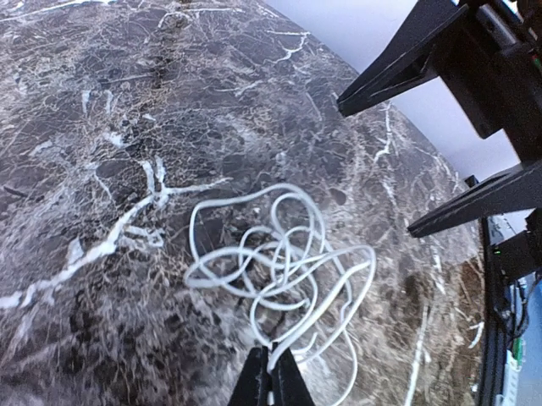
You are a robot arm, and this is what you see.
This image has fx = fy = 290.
### Ranking the spot at pixel (38, 331) and the spot at pixel (385, 101) by distance from the camera, which comes out farther?
spot at pixel (385, 101)

### Based on this photo, what's the distance between the spot at pixel (230, 117) and the spot at pixel (296, 172)? Report lengths in centimetres. Number only.
6.6

### distance camera the spot at pixel (19, 302)
Report lengths in centimetres. Number only.
9.3

### What's the straight distance from the spot at pixel (19, 302) over to the spot at pixel (385, 101)? Report lengths in centimetres. Number only.
47.4

